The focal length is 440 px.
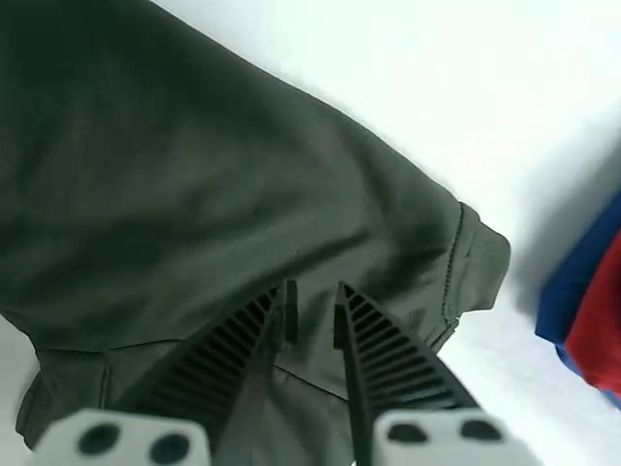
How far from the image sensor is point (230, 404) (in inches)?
3.37

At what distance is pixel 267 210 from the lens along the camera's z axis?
202mm

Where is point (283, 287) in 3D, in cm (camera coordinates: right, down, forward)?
(-0.6, 1.8, 13.0)

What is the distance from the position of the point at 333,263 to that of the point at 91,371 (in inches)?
4.97

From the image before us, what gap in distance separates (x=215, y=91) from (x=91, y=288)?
10.7 cm

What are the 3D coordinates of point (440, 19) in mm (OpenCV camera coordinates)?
(58, -89, 191)

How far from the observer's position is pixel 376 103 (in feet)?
0.646

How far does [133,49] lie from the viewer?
0.190 metres

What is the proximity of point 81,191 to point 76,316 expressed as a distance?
0.058 meters

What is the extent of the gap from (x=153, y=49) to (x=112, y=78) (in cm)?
2.2

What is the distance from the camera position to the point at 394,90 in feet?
0.643

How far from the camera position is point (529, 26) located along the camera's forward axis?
19.3 cm

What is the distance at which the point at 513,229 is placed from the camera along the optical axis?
0.210 meters

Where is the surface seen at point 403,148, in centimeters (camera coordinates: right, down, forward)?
(4.5, -3.6, 20.1)

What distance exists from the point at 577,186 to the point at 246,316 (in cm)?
17.6

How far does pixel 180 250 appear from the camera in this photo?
0.671 ft

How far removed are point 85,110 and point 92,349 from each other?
4.34 inches

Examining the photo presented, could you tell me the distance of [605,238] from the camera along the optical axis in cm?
19.8
